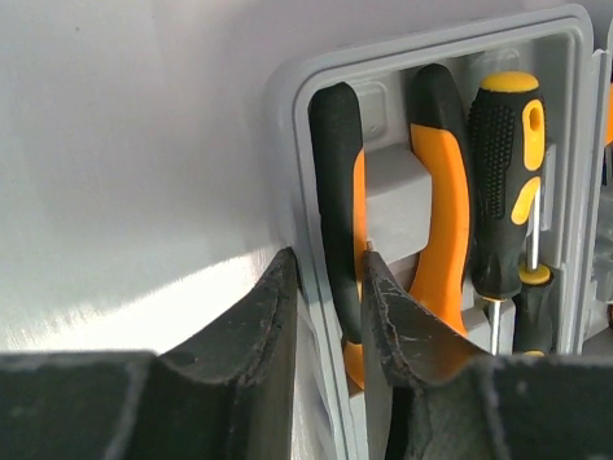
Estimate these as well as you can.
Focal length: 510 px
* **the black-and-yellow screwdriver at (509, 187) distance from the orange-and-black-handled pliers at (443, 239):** 2.7 cm
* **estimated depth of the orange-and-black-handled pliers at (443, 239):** 16.3 cm
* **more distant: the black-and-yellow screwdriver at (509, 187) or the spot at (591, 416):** the black-and-yellow screwdriver at (509, 187)
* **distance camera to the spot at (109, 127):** 12.7 cm
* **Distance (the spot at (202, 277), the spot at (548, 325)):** 15.1 cm
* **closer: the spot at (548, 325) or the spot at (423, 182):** the spot at (423, 182)
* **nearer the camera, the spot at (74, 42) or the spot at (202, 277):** the spot at (74, 42)
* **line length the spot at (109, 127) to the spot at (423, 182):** 8.9 cm
